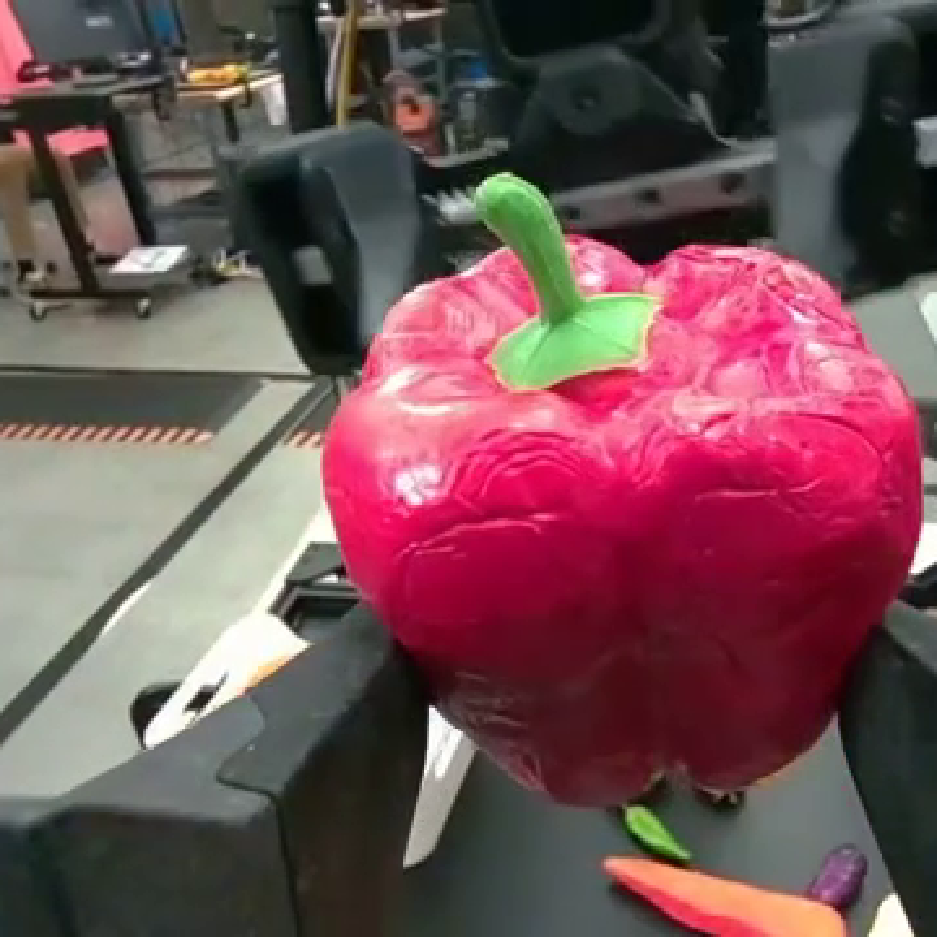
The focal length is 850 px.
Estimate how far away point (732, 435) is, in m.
0.081
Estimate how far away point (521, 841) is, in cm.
55.9
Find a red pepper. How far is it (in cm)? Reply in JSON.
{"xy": [620, 451], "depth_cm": 8.3}
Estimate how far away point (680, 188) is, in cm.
19.8
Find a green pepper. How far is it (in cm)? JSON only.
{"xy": [644, 823], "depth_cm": 54.9}
